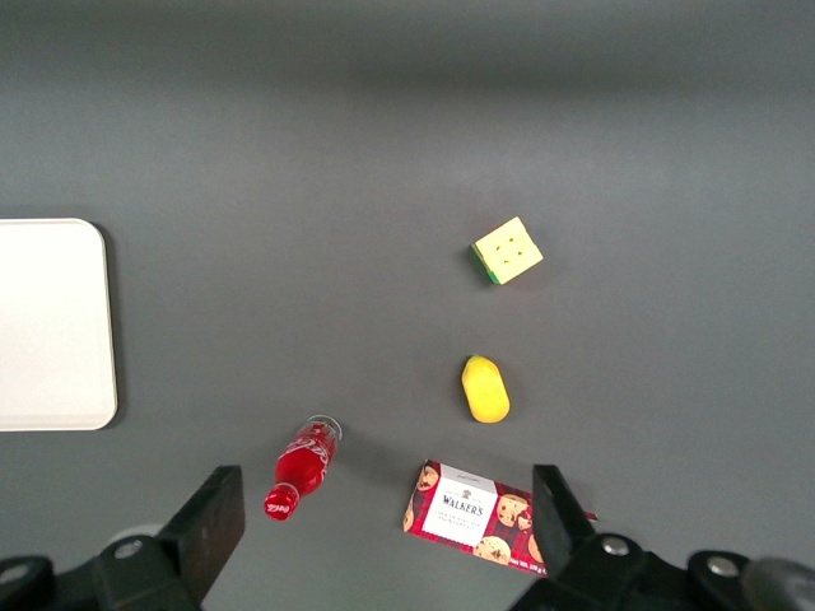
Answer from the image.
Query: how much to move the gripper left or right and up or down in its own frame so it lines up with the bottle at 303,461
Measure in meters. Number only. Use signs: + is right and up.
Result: [-0.108, -0.156]
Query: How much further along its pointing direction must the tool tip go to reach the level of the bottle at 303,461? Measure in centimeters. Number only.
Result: 34.3
